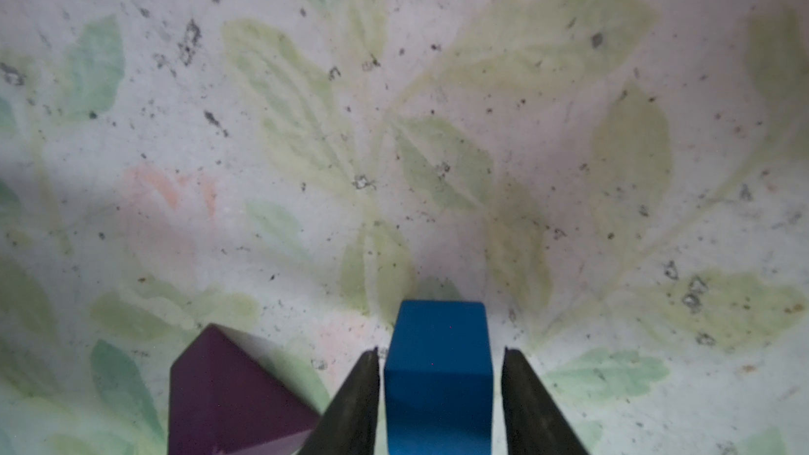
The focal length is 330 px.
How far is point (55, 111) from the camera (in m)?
0.11
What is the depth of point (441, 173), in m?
0.10
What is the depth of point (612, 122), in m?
0.10
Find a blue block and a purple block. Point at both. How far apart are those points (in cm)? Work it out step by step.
Blue block: pixel (438, 366), depth ≈ 8.8 cm
Purple block: pixel (235, 414), depth ≈ 10.9 cm
Gap across the image ≈ 7.2 cm
Depth gap = 10.9 - 8.8 = 2.1 cm
Straight-line distance = √(gap across the image² + depth gap²) = √(7.2² + 2.1²) = 7.5 cm
